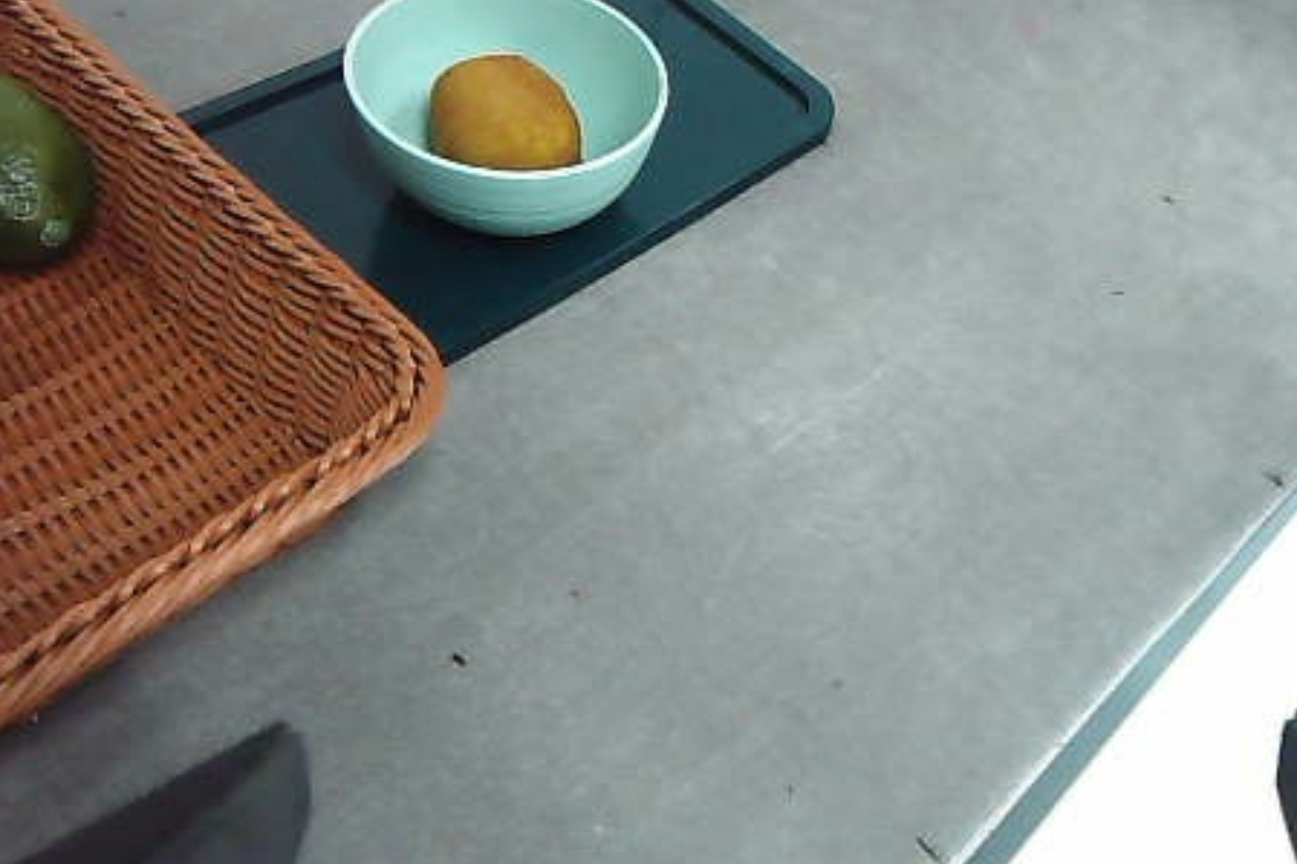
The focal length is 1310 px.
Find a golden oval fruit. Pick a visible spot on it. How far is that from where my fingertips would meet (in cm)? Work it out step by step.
Where the fingertips would meet: pixel (810, 752), depth ~ 12.3 cm
Golden oval fruit: pixel (504, 108), depth ~ 50.0 cm
Ahead = object depth - fingertip depth = 50.0 - 12.3 = 37.7 cm
Right of the fingertips ~ -11.4 cm
Down from the fingertips ~ -15.5 cm
Distance = sqrt(ahead**2 + right**2 + down**2) = sqrt(37.7**2 + (-11.4)**2 + (-15.5)**2) = 42.3 cm
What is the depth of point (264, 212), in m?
0.43
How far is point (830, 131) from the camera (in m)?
0.61
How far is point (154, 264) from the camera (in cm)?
46.0
